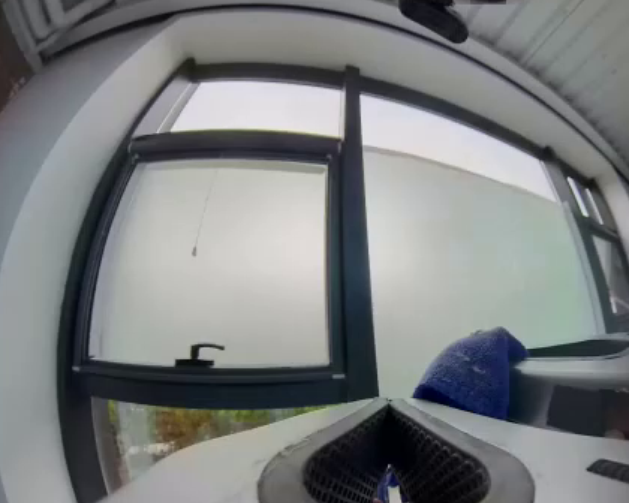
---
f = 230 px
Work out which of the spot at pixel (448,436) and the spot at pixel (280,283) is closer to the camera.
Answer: The spot at pixel (448,436)
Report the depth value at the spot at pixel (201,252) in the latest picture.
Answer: 31.9 in
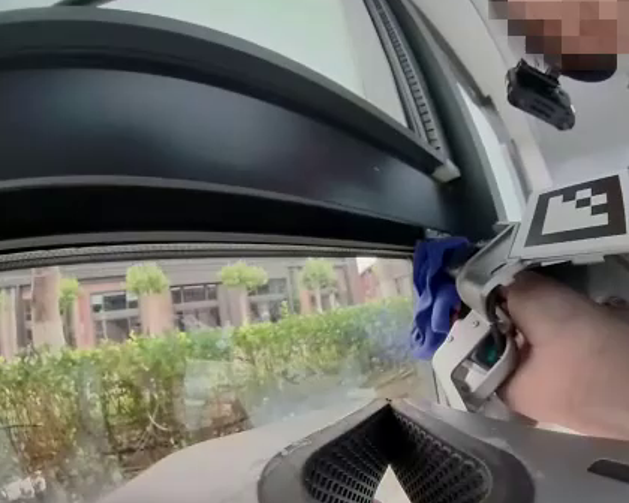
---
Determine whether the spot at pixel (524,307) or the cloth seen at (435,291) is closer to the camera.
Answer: The spot at pixel (524,307)
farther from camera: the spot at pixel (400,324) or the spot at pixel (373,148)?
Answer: The spot at pixel (400,324)
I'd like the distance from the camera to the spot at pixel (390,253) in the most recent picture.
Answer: 11.0 in
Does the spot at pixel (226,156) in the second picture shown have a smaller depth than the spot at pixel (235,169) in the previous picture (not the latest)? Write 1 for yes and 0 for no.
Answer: 1
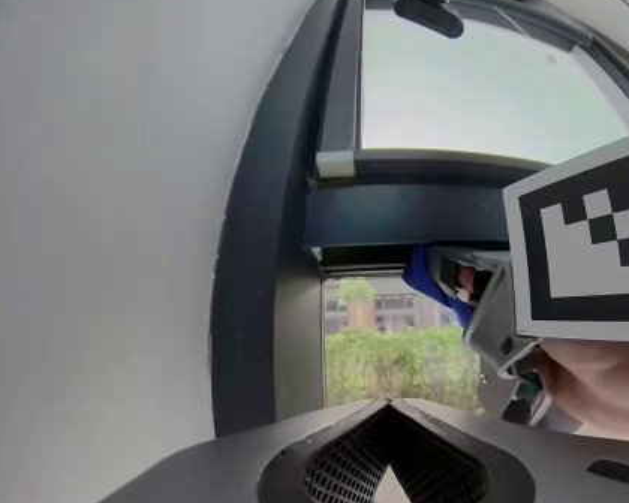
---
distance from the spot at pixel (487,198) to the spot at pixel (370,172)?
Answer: 4.6 in
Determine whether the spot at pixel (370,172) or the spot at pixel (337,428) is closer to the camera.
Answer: The spot at pixel (337,428)
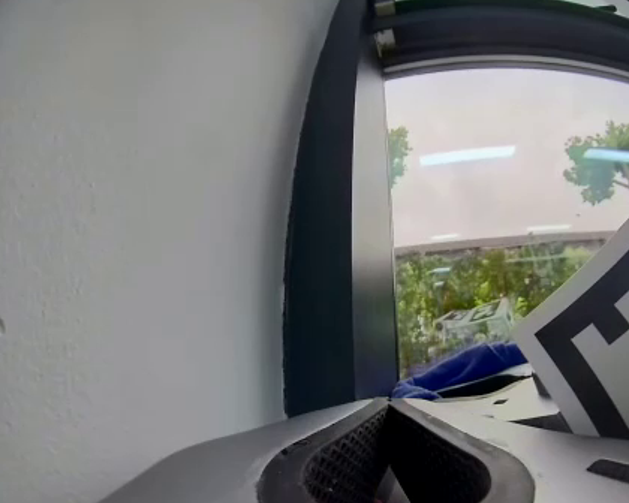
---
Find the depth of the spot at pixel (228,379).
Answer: 3.8 in
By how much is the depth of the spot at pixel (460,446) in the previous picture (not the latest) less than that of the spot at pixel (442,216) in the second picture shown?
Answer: 7.1 in
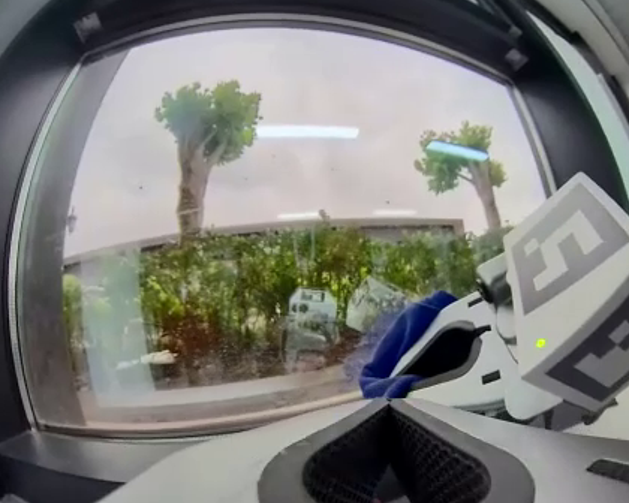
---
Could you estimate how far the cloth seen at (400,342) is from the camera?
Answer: 6.8 in
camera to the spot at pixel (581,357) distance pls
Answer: 1.3 in
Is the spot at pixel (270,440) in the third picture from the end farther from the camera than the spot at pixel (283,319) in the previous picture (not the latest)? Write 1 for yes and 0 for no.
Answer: 0
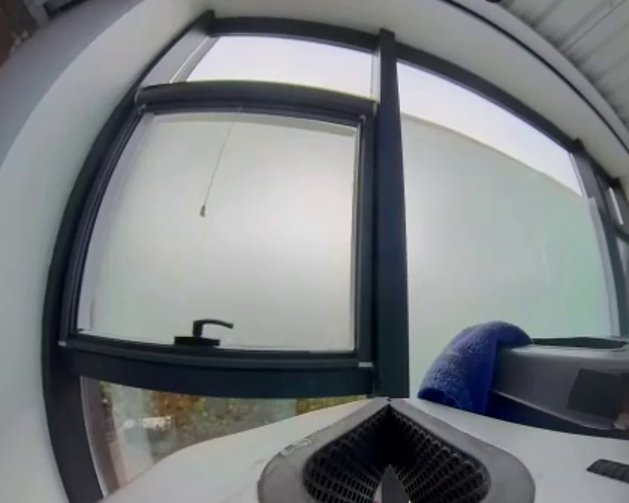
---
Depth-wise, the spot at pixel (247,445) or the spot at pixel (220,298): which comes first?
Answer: The spot at pixel (247,445)
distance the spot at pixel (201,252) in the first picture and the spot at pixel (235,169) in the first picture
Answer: 14.8 in
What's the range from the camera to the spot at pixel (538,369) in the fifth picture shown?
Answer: 1.6 in
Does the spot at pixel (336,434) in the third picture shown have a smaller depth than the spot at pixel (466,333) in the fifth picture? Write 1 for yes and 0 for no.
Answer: 1
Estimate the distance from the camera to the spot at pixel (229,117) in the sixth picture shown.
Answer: 32.0 in
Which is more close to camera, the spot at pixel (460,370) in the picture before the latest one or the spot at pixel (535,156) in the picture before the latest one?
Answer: The spot at pixel (460,370) in the picture before the latest one
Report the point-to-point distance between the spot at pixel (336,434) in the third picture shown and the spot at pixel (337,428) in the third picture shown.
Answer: 0.2 in
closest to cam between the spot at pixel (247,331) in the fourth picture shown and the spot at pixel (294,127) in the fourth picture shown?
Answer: The spot at pixel (247,331) in the fourth picture shown
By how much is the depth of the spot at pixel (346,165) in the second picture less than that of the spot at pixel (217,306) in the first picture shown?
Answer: 22.4 in
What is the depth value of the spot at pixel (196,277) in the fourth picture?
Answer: 3.9 in
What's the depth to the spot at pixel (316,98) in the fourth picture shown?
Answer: 7.3 in
